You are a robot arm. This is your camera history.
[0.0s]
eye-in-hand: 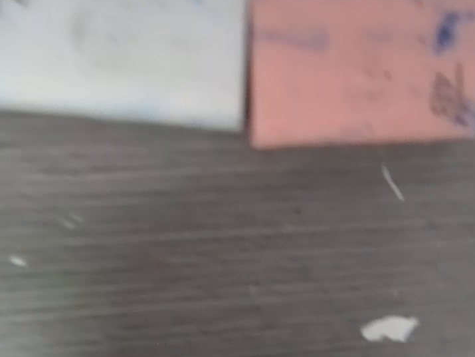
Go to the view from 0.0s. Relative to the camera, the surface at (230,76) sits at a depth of 0.08 m.
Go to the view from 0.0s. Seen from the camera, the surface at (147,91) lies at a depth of 0.08 m.
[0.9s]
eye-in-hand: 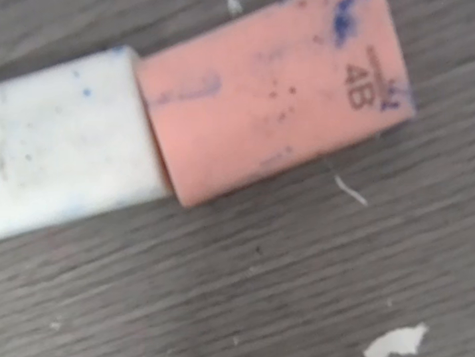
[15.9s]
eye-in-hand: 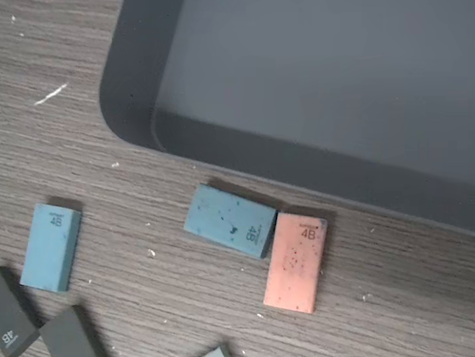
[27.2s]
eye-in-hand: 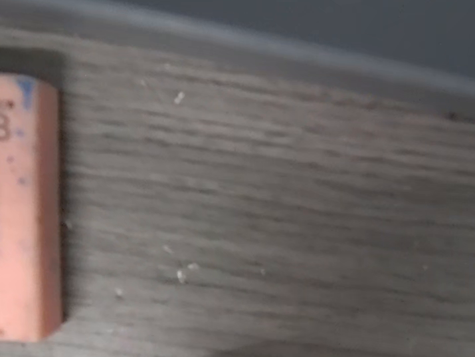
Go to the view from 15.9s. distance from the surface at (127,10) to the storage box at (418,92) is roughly 0.15 m
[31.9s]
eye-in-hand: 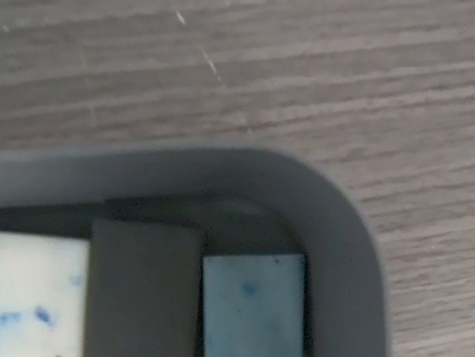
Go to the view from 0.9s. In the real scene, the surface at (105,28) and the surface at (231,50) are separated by 0.03 m, point to point.
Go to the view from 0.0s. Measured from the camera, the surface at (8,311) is 0.09 m away.
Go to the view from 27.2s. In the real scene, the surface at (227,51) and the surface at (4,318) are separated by 0.06 m, point to point.
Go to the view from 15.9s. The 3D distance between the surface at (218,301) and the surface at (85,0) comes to 0.19 m.
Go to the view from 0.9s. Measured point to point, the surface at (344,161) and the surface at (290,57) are 0.02 m apart.
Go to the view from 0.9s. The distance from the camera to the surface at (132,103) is 0.08 m.
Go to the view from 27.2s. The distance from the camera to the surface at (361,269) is 0.08 m.
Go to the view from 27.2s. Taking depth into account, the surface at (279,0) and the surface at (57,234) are 0.06 m apart.
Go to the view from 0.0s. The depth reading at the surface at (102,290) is 0.09 m.
